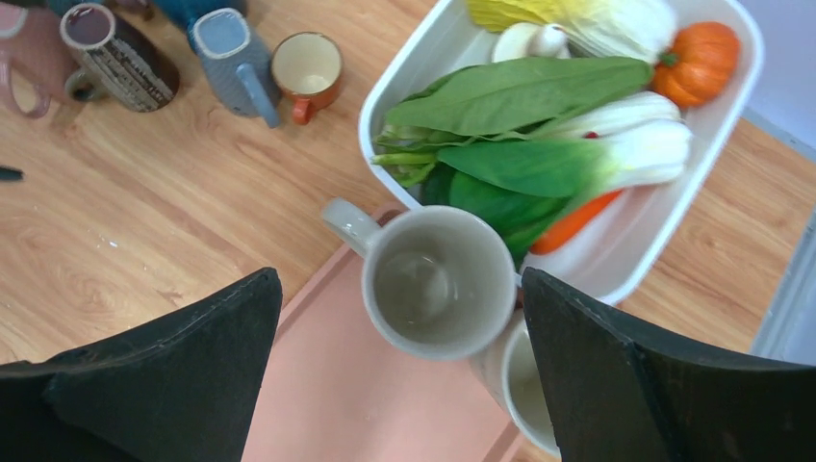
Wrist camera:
How far and in which direction is the small pumpkin from the gripper's fingertips? Give it as x, y, z in inches using camera axes x right, y up, z backward. (11.1, 6.6, -9.3)
